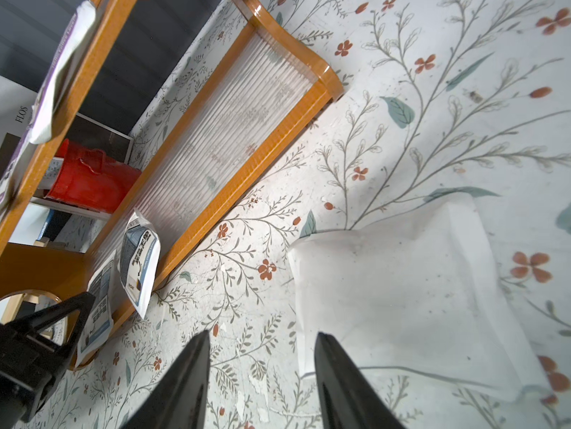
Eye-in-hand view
| the spot at pixel (282,146) or the spot at pixel (43,70) in front | The spot at pixel (282,146) |
| z offset the spot at pixel (190,57) from the spot at pixel (328,345) | 35.8 centimeters |
| the spot at pixel (438,193) depth estimate | 16.4 centimeters |
| Euclidean the spot at pixel (438,193)–the spot at pixel (125,368) | 39.1 centimeters |
| closer to viewer the spot at pixel (275,251) vs the spot at pixel (125,368) | The spot at pixel (275,251) |
